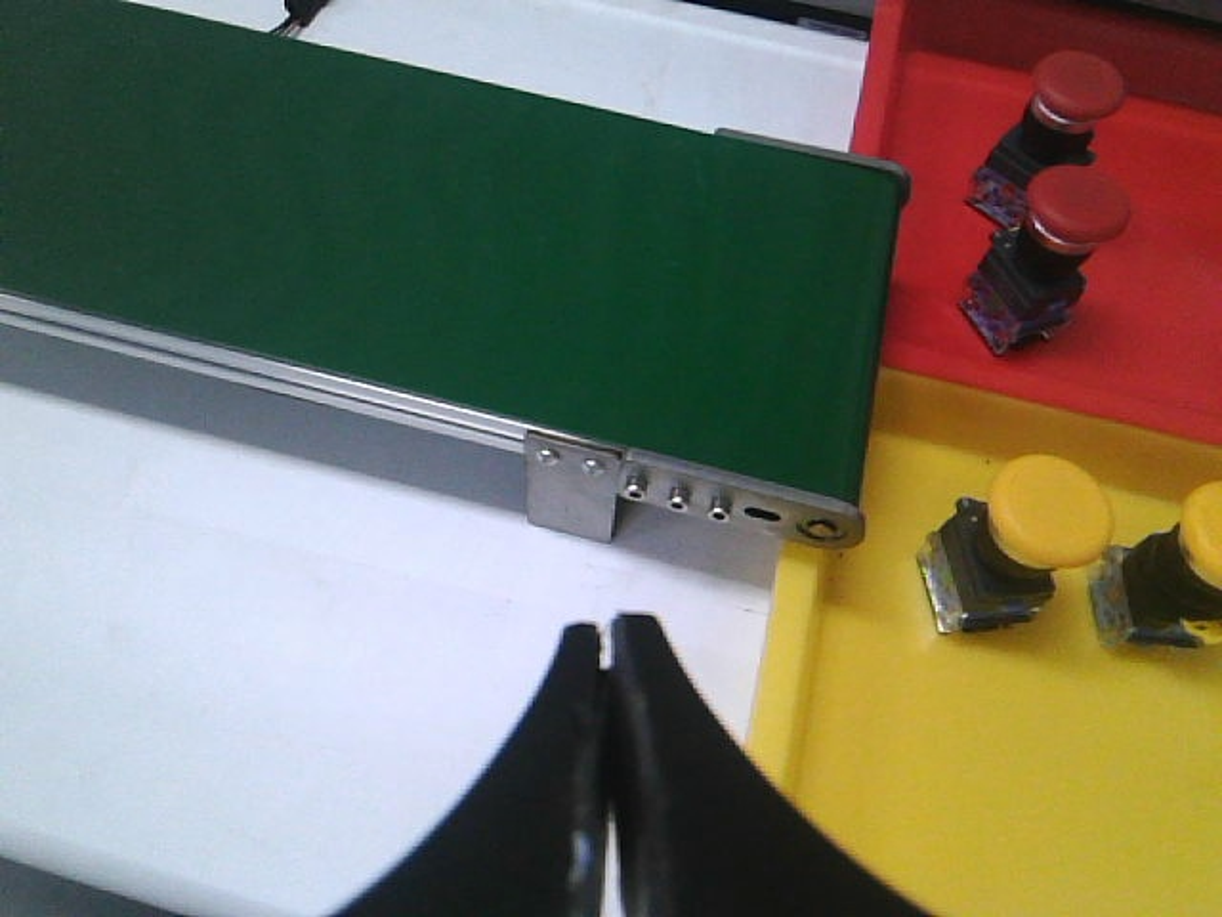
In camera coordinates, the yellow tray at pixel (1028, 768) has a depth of 13 inches.
